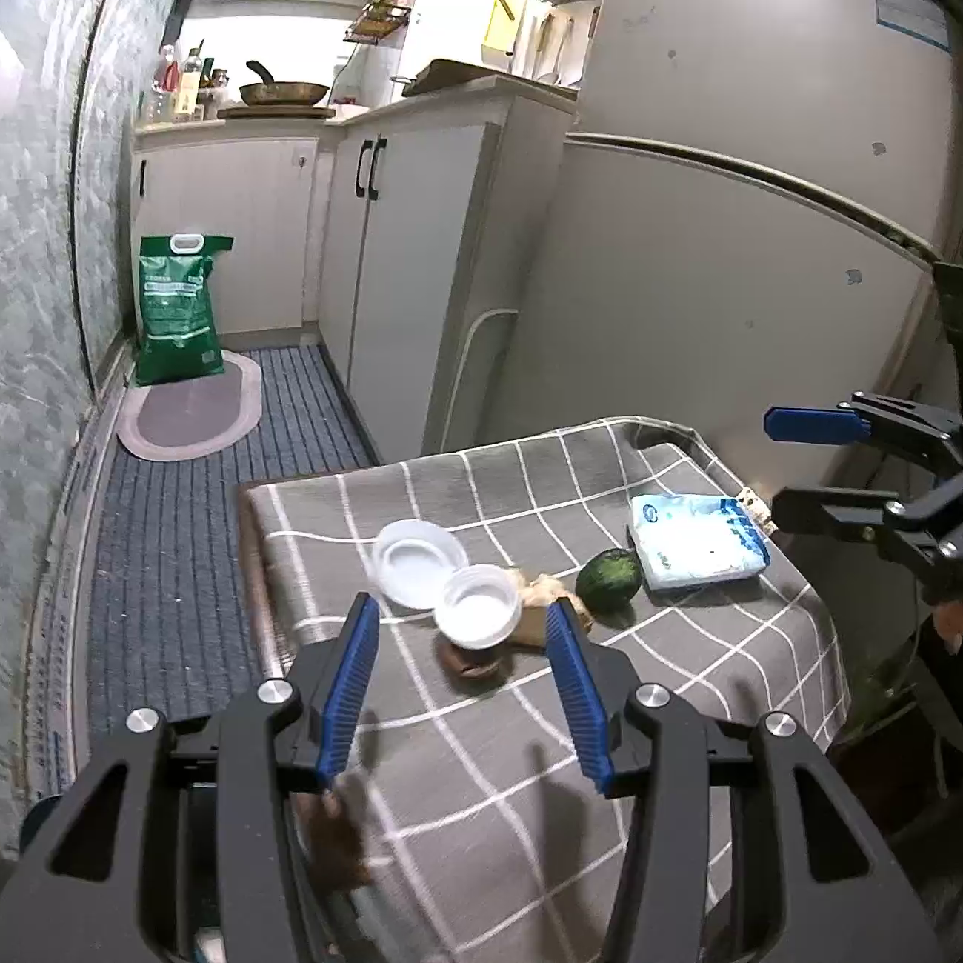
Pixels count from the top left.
Would turning the camera left swing it toward or away from the green sack at (x=181, y=346)?
Answer: toward
Rotate the picture so its left edge becomes the top. Is the round white plastic lid at (x=477, y=613) now below or above the green sack at (x=181, y=346)?
Answer: below
If the camera's near clipping plane were pushed steadily outward, which of the dark green round fruit at (x=609, y=580) or the green sack at (x=181, y=346) would get clipped first?
Answer: the dark green round fruit
